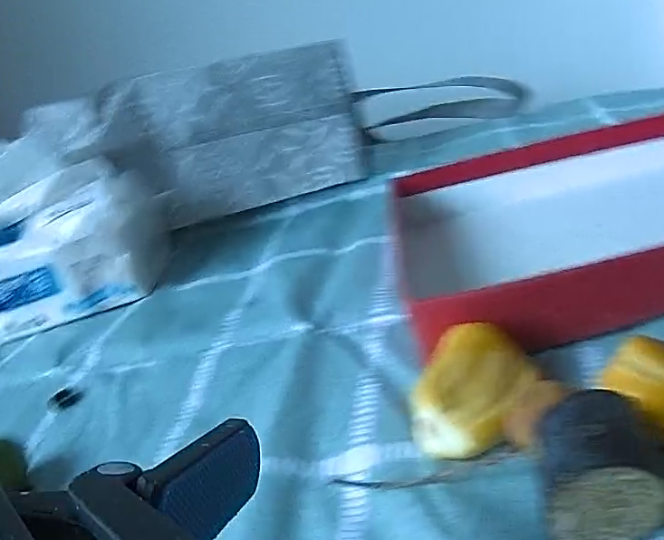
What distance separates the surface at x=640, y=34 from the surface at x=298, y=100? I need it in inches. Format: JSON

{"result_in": 18.6}

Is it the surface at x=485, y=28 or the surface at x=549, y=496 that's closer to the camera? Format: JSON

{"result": "surface at x=549, y=496"}

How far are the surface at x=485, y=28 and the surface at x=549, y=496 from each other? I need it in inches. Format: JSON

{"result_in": 27.9}

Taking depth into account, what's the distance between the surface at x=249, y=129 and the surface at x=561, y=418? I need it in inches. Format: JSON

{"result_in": 16.4}

